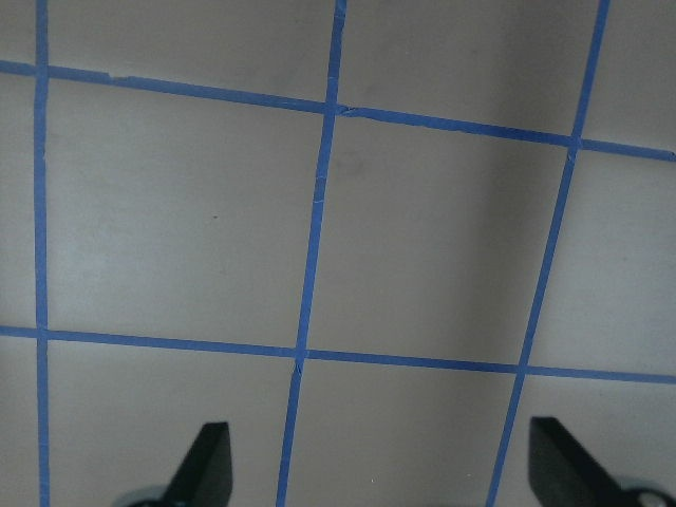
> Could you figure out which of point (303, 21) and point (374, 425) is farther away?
Comparing point (303, 21) with point (374, 425), the object at greater depth is point (374, 425).
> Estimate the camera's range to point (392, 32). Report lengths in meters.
The camera is separated from point (392, 32) by 0.432 m.
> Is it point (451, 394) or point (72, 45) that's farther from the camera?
Out of point (451, 394) and point (72, 45), the one further from the camera is point (451, 394).
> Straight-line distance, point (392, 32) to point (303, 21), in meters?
Between point (392, 32) and point (303, 21), the distance is 0.078 m.
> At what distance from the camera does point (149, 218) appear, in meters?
Measured from the camera, point (149, 218) is 0.448 m away.
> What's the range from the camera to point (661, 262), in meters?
From where the picture was taken, point (661, 262) is about 0.511 m away.
